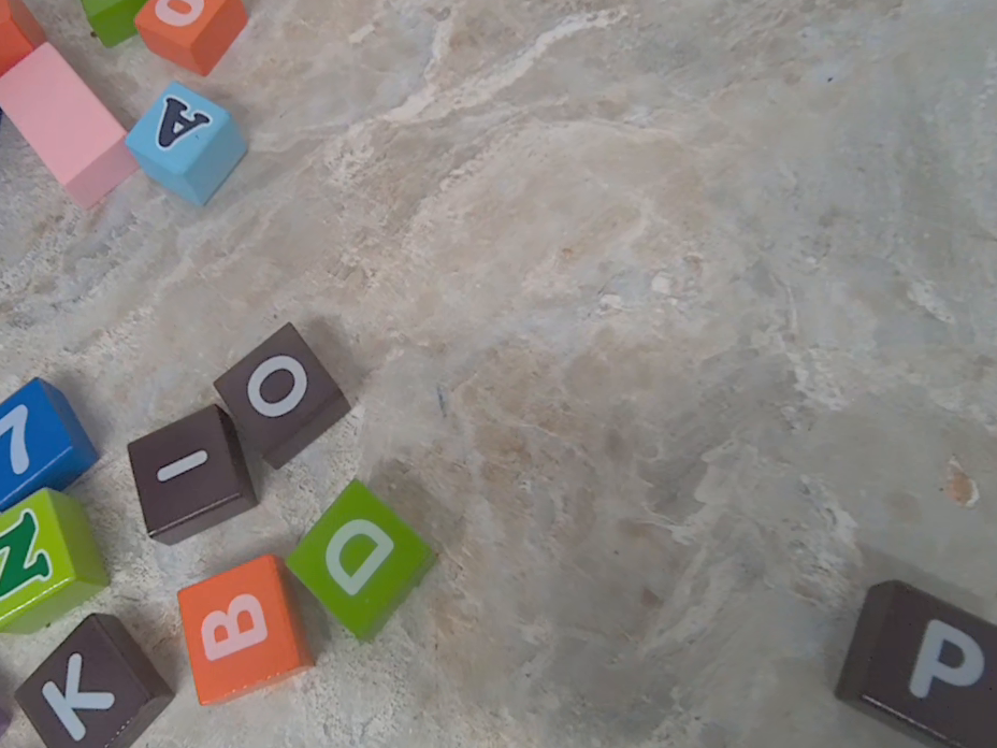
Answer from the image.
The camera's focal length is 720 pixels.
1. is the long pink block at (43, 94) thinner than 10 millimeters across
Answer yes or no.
No.
